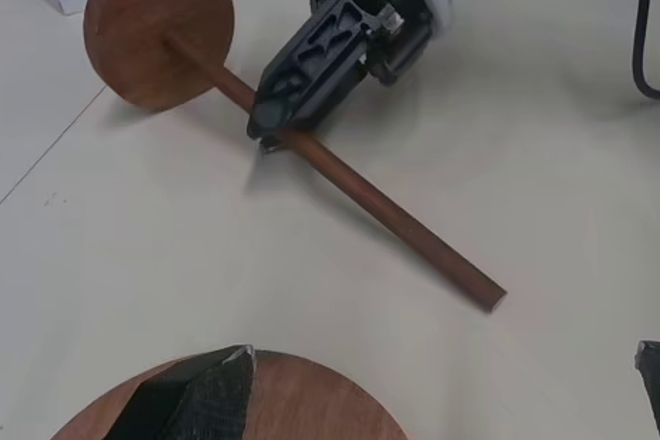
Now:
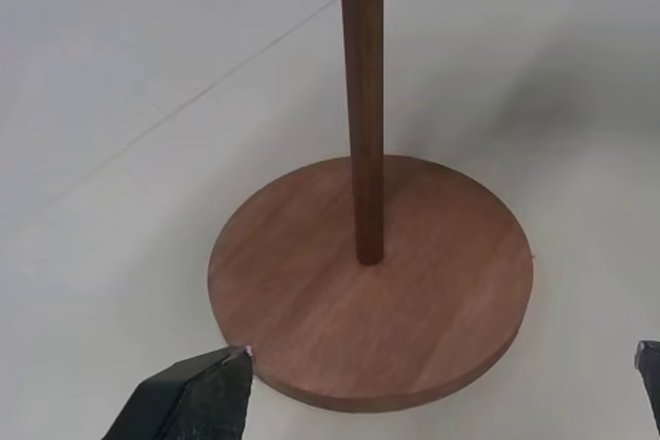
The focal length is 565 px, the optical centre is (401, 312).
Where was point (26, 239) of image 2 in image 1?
out of view
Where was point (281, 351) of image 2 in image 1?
out of view
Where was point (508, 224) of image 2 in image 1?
[371, 413]
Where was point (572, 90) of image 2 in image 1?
[387, 194]
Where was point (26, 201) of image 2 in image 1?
out of view
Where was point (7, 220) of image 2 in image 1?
out of view
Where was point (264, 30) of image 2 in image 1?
out of view
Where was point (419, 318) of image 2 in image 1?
out of view
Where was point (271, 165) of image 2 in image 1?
[42, 405]
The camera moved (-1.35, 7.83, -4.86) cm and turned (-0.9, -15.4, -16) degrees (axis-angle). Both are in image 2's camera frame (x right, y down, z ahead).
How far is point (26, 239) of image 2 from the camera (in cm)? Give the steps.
Match in image 1: out of view, so can't triangulate
Depth ≈ 25.6 cm
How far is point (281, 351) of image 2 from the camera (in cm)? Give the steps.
Match in image 1: out of view, so can't triangulate
Depth ≈ 21.6 cm
